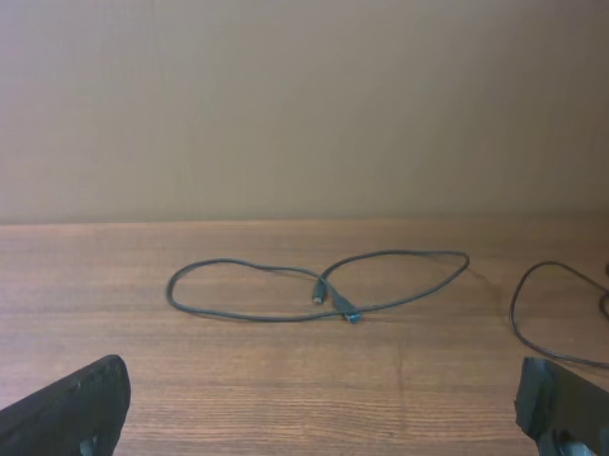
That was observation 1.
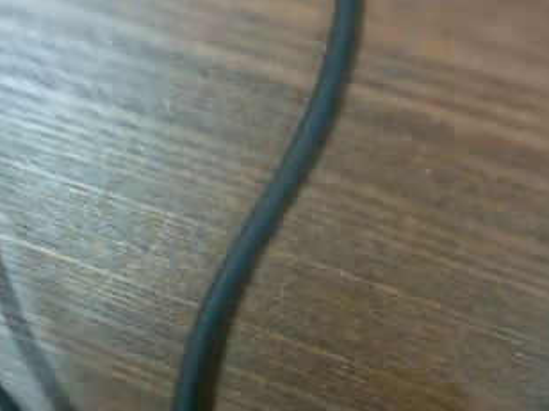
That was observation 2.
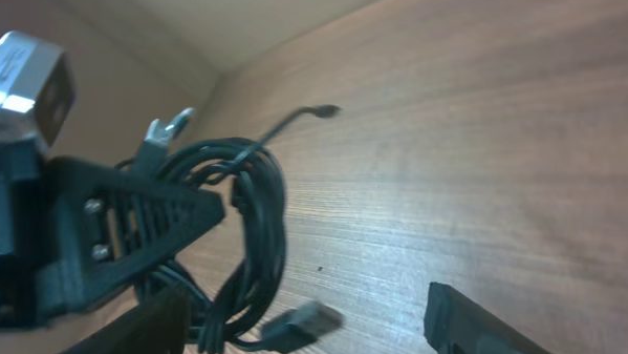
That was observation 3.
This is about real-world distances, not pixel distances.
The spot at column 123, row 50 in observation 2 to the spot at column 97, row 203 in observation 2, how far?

3.1 cm

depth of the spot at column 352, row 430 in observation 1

29.5 cm

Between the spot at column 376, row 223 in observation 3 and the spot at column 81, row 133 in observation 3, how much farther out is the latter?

37.6 cm

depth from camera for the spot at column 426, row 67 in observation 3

39.7 cm

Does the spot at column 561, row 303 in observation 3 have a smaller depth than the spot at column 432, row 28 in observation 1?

yes

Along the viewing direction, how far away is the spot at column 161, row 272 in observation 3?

15.9 cm

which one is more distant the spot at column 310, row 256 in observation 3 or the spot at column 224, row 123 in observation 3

the spot at column 224, row 123 in observation 3

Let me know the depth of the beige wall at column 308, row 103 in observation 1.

56.8 cm

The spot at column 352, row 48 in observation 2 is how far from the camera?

11.1 cm

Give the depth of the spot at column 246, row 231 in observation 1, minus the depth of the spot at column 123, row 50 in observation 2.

49.4 cm

